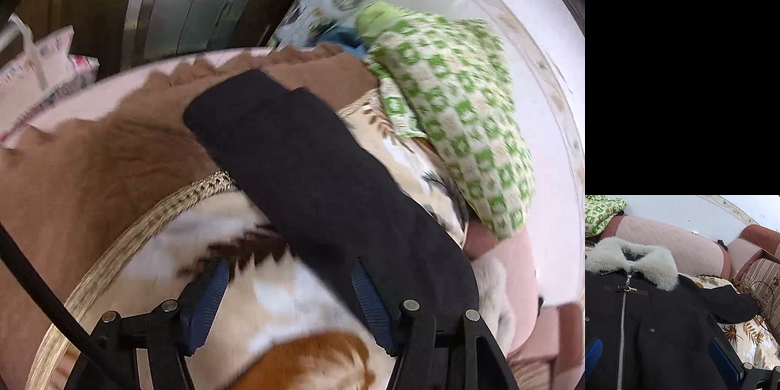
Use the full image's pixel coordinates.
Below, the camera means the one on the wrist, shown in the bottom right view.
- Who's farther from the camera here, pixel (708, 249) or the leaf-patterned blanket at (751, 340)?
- Pixel (708, 249) is farther.
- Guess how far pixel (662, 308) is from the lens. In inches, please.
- Close to 12.5 inches.
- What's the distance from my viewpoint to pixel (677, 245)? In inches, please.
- Approximately 25.1 inches.
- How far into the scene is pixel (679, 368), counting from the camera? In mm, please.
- Estimated at 173 millimetres.
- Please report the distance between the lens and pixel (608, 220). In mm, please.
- That's 499 millimetres.
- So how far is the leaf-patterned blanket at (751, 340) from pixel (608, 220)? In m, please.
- They're about 0.827 metres apart.
